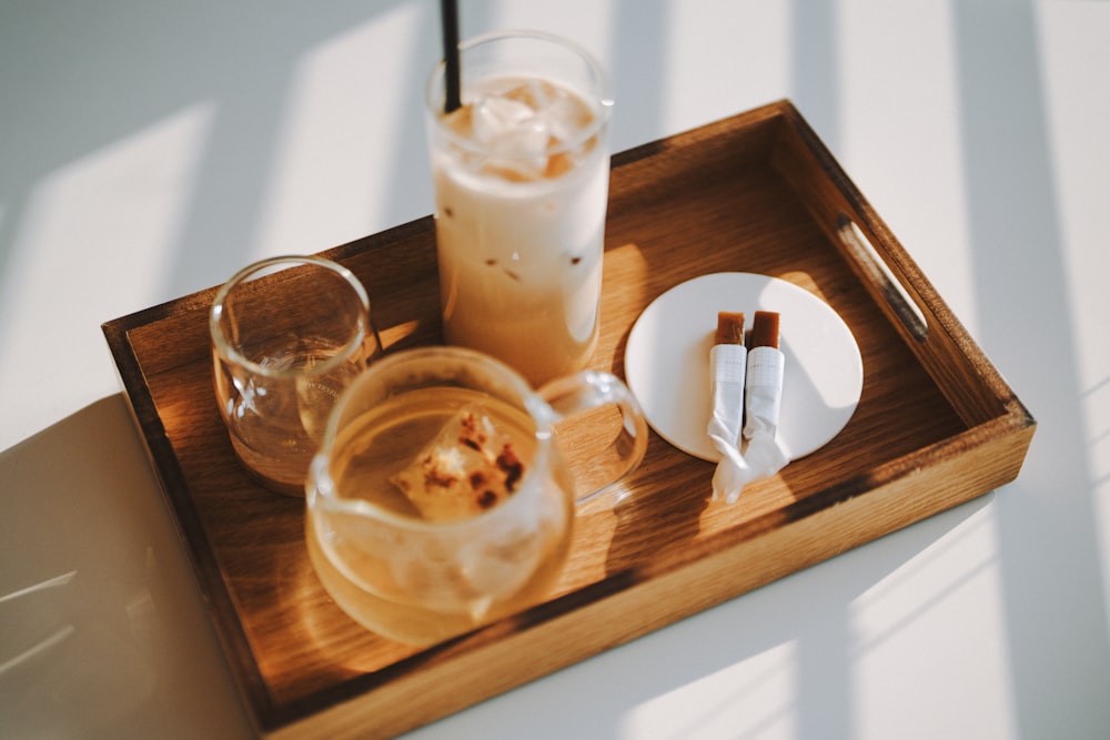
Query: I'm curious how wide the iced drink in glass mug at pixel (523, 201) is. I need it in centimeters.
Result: ~6.8 cm
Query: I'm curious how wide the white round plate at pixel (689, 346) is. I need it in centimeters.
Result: ~10.6 cm
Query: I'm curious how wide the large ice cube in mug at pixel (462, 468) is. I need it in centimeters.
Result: ~4.5 cm
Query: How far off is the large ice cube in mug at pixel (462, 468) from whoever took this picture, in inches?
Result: ~26.0 in
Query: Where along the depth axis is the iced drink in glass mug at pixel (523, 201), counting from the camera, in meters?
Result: ~0.654 m
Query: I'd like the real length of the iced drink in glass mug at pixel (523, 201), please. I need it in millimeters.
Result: ~139 mm
